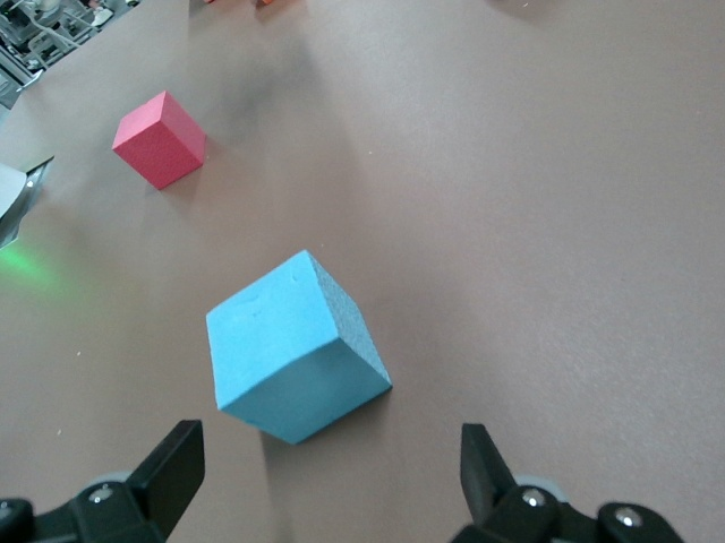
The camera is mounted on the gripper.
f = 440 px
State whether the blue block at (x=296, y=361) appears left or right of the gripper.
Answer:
left
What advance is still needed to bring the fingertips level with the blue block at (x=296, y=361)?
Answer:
1.0 inches
